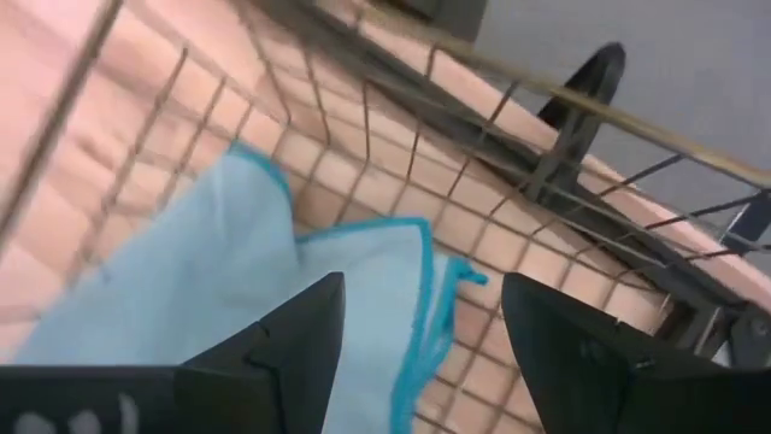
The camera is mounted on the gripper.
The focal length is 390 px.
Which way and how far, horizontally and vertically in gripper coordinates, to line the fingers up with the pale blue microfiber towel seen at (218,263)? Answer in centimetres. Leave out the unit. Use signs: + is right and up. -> -10.7, -4.5
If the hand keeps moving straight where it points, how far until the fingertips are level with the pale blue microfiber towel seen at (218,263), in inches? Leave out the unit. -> 4.0
